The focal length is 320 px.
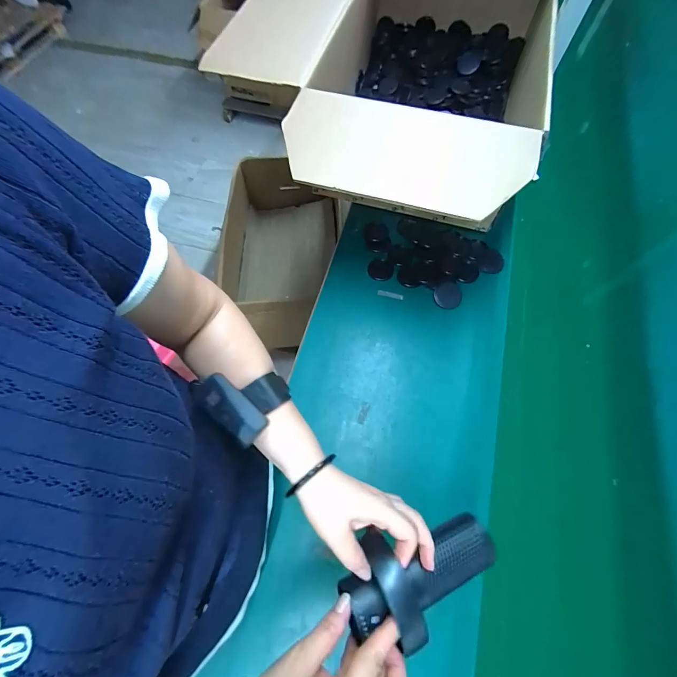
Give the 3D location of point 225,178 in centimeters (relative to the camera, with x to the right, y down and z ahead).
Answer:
(-61.8, -87.8, 175.5)

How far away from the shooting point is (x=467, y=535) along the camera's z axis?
0.346 metres

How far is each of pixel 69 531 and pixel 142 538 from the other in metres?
0.033

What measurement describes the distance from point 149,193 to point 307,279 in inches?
42.65

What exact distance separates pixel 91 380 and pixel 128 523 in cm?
7.0

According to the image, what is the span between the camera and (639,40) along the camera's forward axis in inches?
41.07

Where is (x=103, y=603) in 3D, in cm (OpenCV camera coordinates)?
(-10.7, 12.0, 14.6)

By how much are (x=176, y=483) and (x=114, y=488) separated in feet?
0.107

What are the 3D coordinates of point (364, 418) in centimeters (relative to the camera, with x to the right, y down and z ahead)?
(4.2, 13.0, 52.8)

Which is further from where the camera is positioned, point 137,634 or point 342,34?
point 342,34

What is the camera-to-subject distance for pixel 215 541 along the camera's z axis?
27.5cm

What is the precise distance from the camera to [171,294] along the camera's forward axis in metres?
0.268

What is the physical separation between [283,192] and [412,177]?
942 mm

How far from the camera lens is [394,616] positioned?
280mm

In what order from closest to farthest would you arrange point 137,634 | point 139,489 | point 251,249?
point 139,489, point 137,634, point 251,249

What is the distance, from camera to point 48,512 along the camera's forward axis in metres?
0.131

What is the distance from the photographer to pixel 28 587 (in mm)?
129

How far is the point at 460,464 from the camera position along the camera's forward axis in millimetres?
487

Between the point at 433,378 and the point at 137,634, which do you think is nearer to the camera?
the point at 137,634

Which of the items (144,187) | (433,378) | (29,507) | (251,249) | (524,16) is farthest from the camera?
(251,249)

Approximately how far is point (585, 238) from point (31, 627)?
1455 millimetres

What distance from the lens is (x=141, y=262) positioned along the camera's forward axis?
21.4 cm

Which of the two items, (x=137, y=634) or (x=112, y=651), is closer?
(x=112, y=651)
